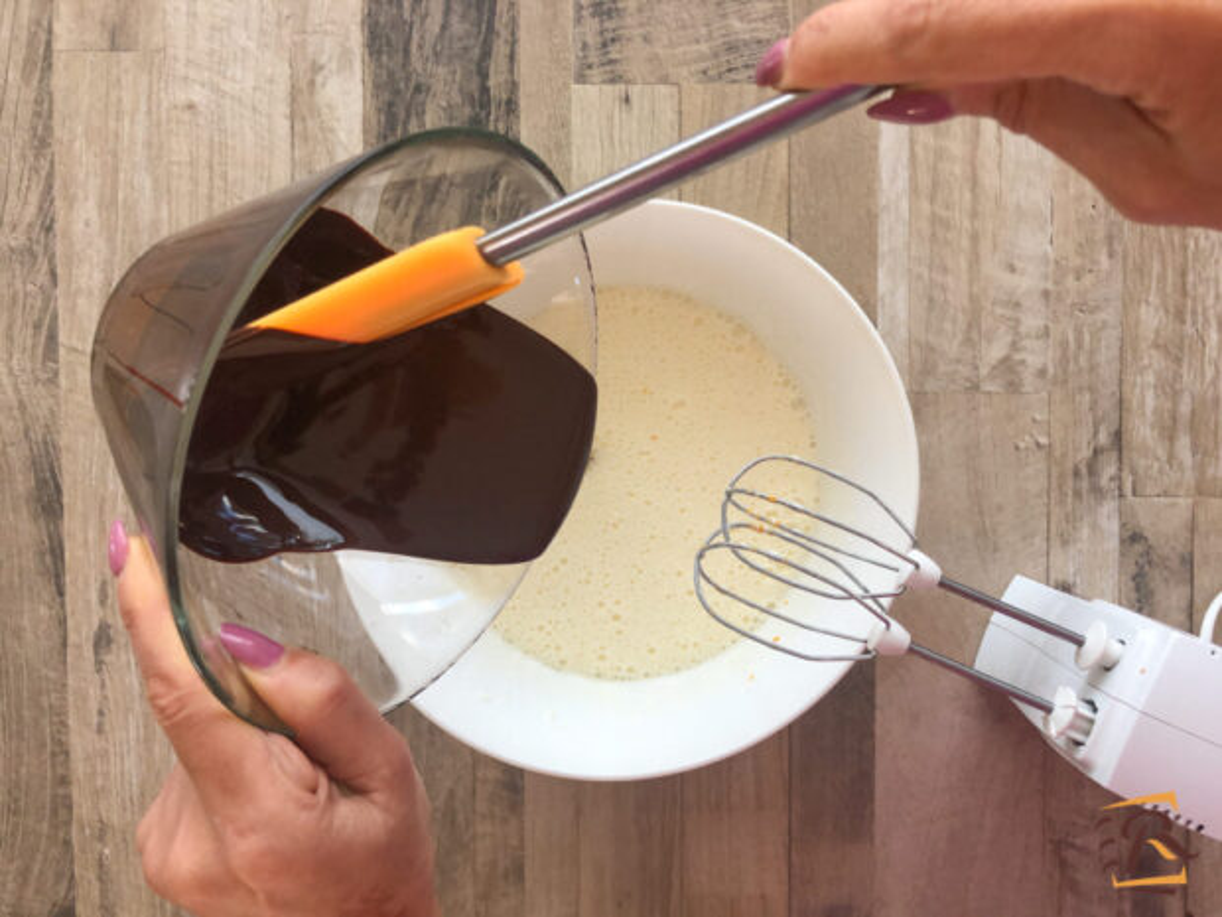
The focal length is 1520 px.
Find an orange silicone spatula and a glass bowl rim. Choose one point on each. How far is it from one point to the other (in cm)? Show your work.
Orange silicone spatula: pixel (497, 253), depth ~ 43.0 cm
Glass bowl rim: pixel (241, 298), depth ~ 41.8 cm
Difference in the image plane ~ 7.1 cm
Depth difference = 43.0 - 41.8 = 1.2 cm
Straight-line distance = sqrt(difference in the image plane**2 + depth difference**2) = sqrt(7.1**2 + 1.2**2) = 7.2 cm
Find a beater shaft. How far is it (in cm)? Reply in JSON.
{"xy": [982, 679], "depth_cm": 60.0}
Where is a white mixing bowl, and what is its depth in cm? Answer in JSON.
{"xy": [746, 671], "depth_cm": 62.8}
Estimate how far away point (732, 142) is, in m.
0.41
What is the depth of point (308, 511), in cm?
50.5
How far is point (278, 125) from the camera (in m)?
0.64
